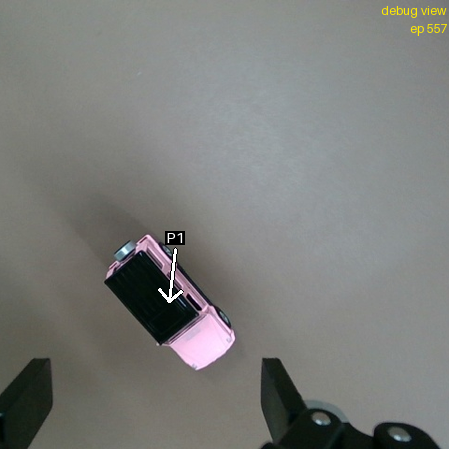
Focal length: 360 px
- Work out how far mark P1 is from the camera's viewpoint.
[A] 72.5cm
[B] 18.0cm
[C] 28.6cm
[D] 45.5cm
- C
